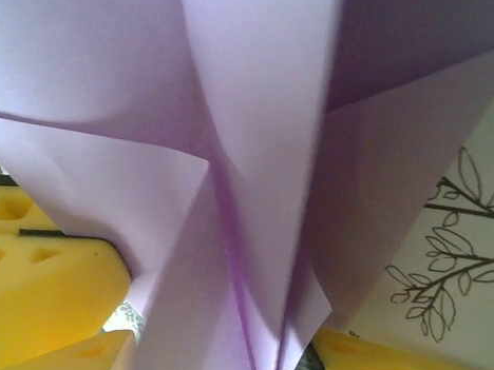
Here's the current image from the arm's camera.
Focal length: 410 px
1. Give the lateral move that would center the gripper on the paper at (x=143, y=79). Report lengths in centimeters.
left 1.3 centimeters
